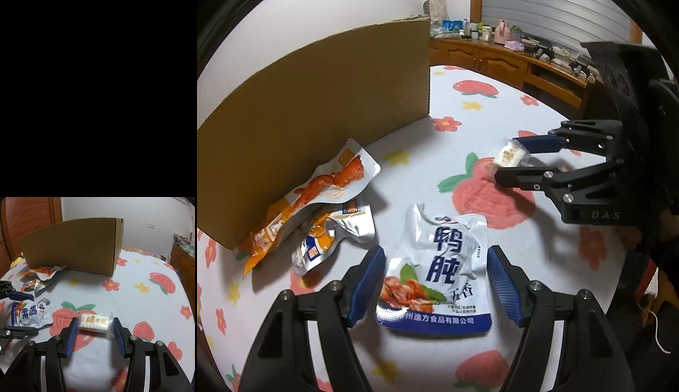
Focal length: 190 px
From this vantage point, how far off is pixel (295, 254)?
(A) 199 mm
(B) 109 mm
B

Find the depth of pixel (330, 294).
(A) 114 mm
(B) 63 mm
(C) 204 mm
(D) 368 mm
B

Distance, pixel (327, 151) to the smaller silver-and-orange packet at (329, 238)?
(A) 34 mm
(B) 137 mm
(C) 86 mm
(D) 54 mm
C

